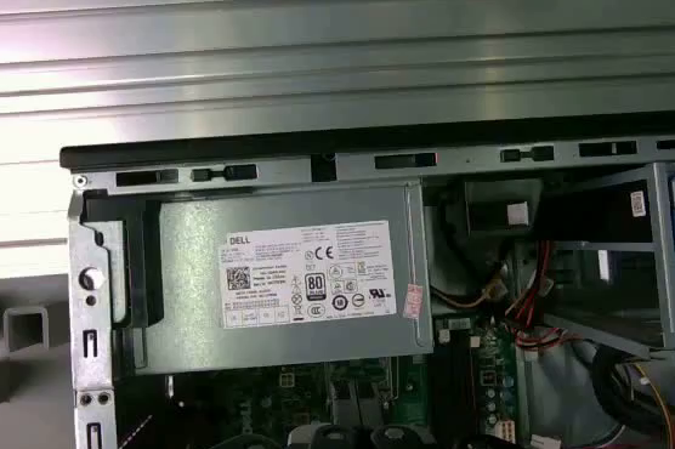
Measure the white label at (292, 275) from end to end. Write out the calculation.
Physical size: about 7.7 cm
Edges: (220, 282), (391, 267)
Size in pixels = sqrt((391 - 220)^2 + (282 - 267)^2) = 172 px
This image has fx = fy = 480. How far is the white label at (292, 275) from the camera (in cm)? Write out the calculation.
Depth = focal length * physical size / size in pixels = 480 * 7.7 / 172 = 21.5 cm
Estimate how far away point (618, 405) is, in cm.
32.3
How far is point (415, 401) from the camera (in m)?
0.353
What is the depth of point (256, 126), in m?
0.379
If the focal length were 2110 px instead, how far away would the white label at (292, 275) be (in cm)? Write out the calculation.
Depth = focal length * physical size / size in pixels = 2110 * 7.7 / 172 = 94.5 cm
